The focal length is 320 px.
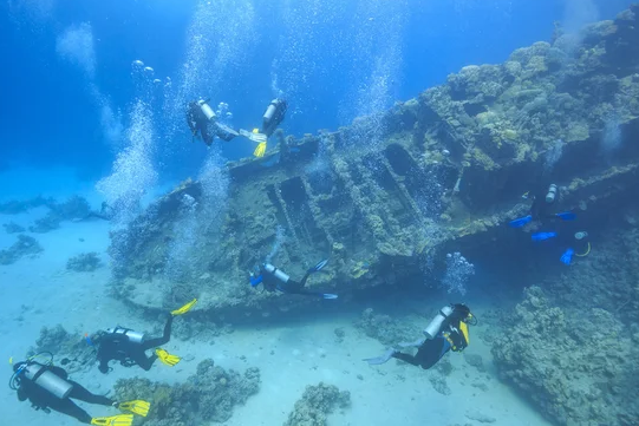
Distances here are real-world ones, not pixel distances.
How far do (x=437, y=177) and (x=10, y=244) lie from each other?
26.1m

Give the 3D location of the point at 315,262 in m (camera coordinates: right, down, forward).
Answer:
(-0.11, 1.67, 10.93)

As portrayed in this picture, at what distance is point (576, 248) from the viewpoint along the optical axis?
406 inches

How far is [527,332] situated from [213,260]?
398 inches

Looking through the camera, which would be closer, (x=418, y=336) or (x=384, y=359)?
(x=384, y=359)

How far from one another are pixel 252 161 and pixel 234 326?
664 cm

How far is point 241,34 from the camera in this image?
144ft

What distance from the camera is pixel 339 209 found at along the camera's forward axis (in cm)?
1263

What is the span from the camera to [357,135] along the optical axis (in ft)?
45.5

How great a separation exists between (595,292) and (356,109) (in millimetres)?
40305

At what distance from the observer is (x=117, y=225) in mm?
20324

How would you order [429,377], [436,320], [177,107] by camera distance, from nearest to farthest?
[436,320]
[429,377]
[177,107]

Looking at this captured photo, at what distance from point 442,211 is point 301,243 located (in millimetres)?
4937

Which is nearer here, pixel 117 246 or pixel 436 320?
pixel 436 320

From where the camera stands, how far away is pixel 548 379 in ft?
25.5

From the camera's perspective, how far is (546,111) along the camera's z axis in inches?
435

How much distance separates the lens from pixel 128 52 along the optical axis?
166 ft

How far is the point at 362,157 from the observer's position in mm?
12951

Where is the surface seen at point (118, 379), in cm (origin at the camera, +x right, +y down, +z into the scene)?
(-575, 477, 934)

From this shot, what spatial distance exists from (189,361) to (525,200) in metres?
11.3

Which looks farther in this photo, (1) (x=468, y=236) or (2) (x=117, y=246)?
(2) (x=117, y=246)

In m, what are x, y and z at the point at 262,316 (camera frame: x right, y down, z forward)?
(-1.90, 3.50, 10.97)

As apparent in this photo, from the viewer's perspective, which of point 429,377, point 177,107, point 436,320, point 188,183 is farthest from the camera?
point 177,107
